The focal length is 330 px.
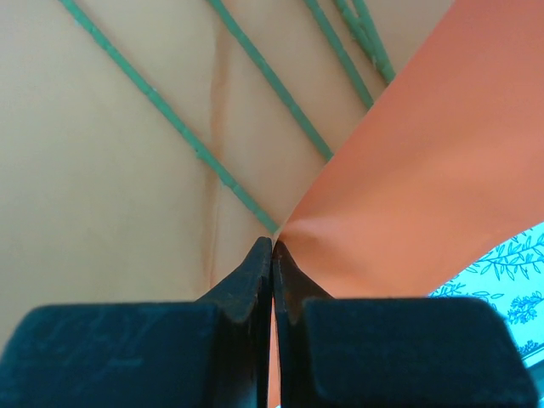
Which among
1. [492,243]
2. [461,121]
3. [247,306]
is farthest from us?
[492,243]

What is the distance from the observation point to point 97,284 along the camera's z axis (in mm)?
176

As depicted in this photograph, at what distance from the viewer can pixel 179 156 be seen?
16.9 cm

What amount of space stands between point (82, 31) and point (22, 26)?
0.027m

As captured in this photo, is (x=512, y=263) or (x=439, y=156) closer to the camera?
(x=439, y=156)

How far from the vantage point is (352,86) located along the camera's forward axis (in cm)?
16.9

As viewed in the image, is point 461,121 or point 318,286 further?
point 461,121

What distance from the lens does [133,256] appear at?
0.175 metres

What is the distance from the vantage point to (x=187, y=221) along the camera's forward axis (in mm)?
174

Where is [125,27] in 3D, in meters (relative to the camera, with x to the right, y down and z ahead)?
(-0.069, -0.085, 0.159)

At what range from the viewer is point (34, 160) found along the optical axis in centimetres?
16.5

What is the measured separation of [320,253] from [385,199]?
4.1 cm

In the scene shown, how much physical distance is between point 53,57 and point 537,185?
0.248 m

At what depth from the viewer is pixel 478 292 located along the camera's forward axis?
0.623ft

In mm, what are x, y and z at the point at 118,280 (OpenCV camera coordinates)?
(-80, 41, 176)

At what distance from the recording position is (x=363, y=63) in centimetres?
16.8

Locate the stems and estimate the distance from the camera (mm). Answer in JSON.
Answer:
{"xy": [272, 80], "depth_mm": 166}

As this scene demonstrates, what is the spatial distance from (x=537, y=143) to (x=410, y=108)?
0.068m
